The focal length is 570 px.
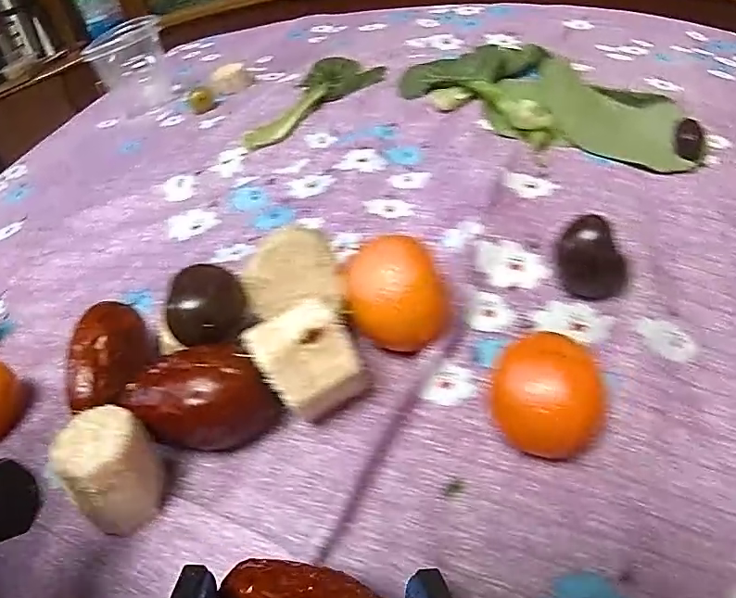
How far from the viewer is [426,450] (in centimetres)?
15.3

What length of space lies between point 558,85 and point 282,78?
24.2 centimetres

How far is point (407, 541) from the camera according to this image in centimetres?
13.2

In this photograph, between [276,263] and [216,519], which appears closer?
[216,519]

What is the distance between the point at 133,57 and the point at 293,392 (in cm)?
44.0

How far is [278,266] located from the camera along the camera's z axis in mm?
177

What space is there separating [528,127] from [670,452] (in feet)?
0.65

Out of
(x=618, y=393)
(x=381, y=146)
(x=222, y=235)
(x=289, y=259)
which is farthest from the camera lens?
(x=381, y=146)

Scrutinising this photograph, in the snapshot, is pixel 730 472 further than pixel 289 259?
No

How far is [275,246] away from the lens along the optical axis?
0.18 m

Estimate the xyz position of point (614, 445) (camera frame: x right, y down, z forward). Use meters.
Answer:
(0.069, 0.037, 0.144)

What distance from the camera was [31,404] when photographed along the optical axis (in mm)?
199

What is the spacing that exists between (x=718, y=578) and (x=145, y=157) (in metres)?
0.41

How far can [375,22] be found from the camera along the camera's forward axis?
569 millimetres

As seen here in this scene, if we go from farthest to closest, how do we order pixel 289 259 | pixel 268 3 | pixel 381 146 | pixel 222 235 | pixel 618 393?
pixel 268 3 → pixel 381 146 → pixel 222 235 → pixel 289 259 → pixel 618 393

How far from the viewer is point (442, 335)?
177 mm

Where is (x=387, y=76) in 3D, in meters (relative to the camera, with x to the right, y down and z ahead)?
(0.018, -0.173, 0.417)

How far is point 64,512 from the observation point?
154 mm

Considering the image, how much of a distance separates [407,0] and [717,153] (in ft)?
3.47

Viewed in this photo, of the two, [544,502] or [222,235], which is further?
[222,235]

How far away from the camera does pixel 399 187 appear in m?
0.27

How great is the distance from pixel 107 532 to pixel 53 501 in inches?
1.26

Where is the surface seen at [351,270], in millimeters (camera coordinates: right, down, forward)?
(-5, -9, 175)
